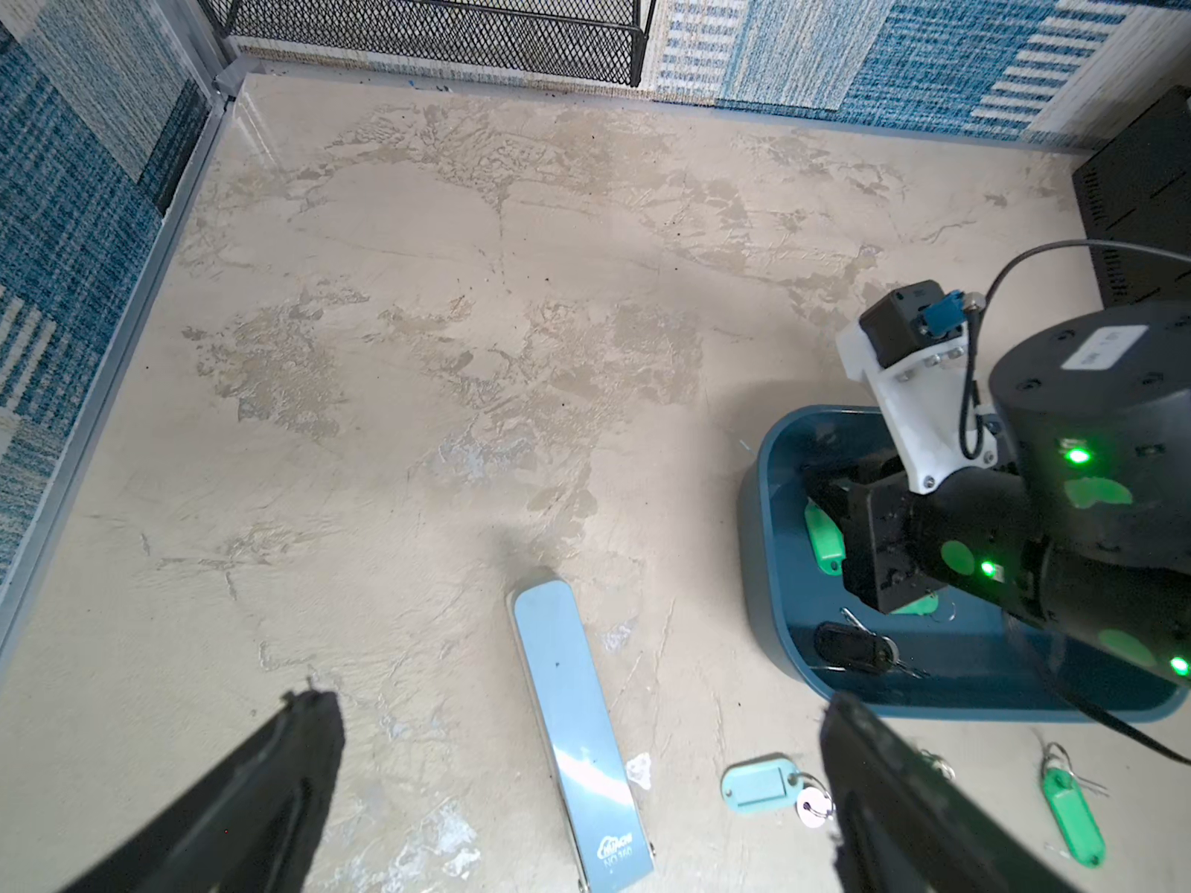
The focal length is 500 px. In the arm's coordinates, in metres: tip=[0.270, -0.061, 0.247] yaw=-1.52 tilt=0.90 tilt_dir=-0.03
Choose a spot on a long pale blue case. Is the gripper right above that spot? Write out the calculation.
Long pale blue case: pixel (578, 733)
Spot straight below the gripper: (549, 690)
Gap right in the picture ≈ 0.015 m
Gap up in the picture ≈ -0.018 m
Picture right, in the arm's axes = (cos(yaw), sin(yaw)) = (cos(-1.52), sin(-1.52)) = (0.051, -0.999)
Picture up, in the arm's axes = (-sin(yaw), cos(yaw)) = (0.999, 0.051)
Move = gap right × picture right + gap up × picture up = 0.015 × (0.051, -0.999) + (-0.018) × (0.999, 0.051) = (-0.017, -0.016) m
Goal = tip + move = (0.270, -0.061) + (-0.017, -0.016) = (0.253, -0.077) m
Length of the move = √((-0.017)² + (-0.016)²) = 0.023 m
Lined up (within 0.02 m)? 0.023 ≥ 0.02, so no
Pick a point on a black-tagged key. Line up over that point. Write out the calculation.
Black-tagged key: pixel (856, 646)
Spot straight below the gripper: (549, 690)
Gap right in the picture ≈ 0.200 m
Gap up in the picture ≈ 0.022 m
Picture right, in the arm's axes = (cos(yaw), sin(yaw)) = (cos(-1.52), sin(-1.52)) = (0.051, -0.999)
Picture up, in the arm's axes = (-sin(yaw), cos(yaw)) = (0.999, 0.051)
Move = gap right × picture right + gap up × picture up = 0.200 × (0.051, -0.999) + 0.022 × (0.999, 0.051) = (0.032, -0.199) m
Goal = tip + move = (0.270, -0.061) + (0.032, -0.199) = (0.302, -0.260) m
Length of the move = √(0.032² + (-0.199)²) = 0.202 m
Lined up before moving (within 0.02 m)? 0.202 ≥ 0.02, so no
